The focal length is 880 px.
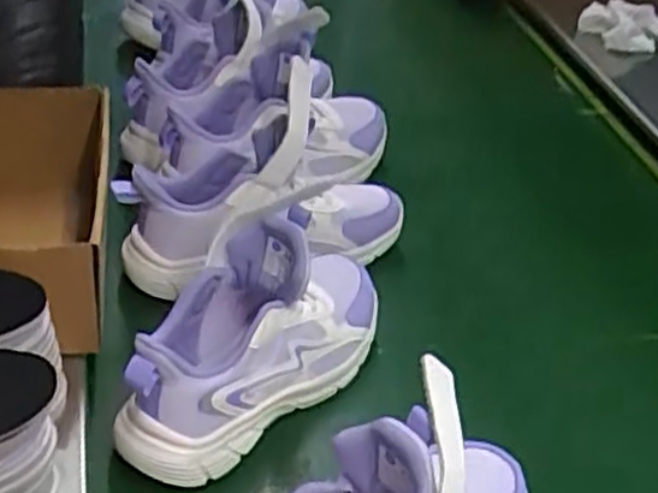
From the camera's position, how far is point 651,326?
2.367 feet

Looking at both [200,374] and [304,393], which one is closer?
[200,374]

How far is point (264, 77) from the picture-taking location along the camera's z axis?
0.762 m

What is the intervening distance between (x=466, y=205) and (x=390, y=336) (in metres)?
0.265

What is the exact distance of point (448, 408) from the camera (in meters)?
0.443

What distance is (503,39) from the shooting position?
3.313ft

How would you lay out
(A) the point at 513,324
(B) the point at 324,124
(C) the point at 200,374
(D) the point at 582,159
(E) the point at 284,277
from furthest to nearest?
(D) the point at 582,159
(B) the point at 324,124
(A) the point at 513,324
(E) the point at 284,277
(C) the point at 200,374

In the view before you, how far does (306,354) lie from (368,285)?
0.357 ft

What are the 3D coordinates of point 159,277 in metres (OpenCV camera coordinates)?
(-0.134, 0.024, 0.691)

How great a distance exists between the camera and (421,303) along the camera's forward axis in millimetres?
681

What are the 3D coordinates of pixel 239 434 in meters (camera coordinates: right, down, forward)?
(-0.058, 0.121, 0.566)

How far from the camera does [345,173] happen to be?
2.608ft

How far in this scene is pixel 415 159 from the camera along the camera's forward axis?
89.7 cm

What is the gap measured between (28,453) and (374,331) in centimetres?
27.9

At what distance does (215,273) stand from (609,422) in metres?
0.289

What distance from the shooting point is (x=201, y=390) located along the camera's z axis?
1.762 ft

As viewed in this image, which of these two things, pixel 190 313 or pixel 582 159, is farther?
pixel 582 159

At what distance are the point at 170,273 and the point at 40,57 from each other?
0.209 metres

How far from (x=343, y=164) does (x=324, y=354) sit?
0.256 meters

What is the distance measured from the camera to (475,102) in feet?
3.401

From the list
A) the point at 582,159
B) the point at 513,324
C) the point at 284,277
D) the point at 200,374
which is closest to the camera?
the point at 200,374

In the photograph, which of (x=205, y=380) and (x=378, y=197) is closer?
(x=205, y=380)

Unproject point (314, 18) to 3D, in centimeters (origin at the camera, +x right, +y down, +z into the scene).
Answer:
(-1.3, -18.9, 74.1)
